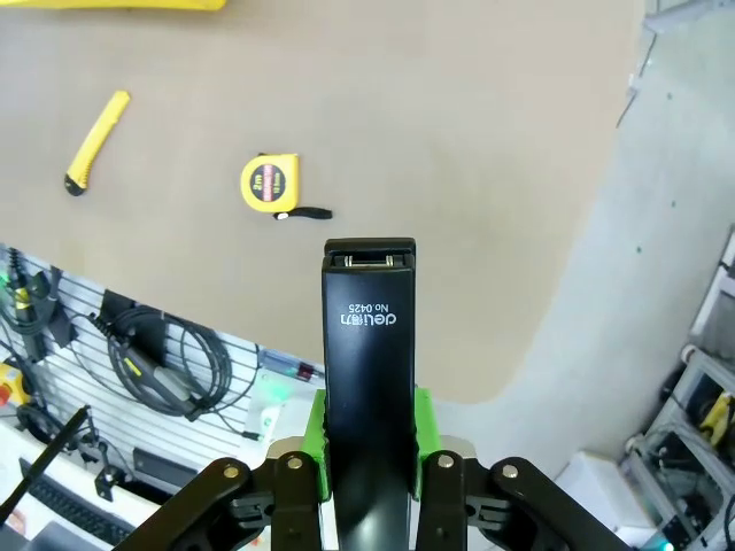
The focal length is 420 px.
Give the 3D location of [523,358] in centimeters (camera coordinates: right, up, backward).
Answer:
(18.9, -8.8, -48.1)

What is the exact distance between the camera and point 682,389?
137.7 centimetres

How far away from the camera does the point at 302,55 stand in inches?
15.02

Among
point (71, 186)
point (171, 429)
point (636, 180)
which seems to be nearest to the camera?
point (71, 186)

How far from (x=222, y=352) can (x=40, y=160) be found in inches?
16.30

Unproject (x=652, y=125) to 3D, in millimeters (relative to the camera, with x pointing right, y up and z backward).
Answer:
(1049, 594, -1201)

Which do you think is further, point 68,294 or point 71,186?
point 68,294

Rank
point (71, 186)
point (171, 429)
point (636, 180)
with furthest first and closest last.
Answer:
point (636, 180)
point (171, 429)
point (71, 186)

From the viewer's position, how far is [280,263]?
45.3 centimetres

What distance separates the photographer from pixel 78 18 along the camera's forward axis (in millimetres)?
359

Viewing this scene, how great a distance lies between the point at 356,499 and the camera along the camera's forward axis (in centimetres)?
13.2

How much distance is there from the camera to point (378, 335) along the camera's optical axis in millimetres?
122

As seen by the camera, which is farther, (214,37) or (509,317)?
(509,317)

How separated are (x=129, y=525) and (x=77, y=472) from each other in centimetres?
17.0

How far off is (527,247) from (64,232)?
58.2cm

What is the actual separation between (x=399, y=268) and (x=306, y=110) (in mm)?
339

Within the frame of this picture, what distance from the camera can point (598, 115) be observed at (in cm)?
38.7

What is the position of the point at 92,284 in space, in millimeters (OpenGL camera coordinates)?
(-489, 5, -629)

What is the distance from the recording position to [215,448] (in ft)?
2.375

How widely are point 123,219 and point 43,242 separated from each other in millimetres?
160

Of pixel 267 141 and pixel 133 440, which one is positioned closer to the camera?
pixel 267 141

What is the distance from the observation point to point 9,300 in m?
0.625

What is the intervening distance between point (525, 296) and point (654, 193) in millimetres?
1265
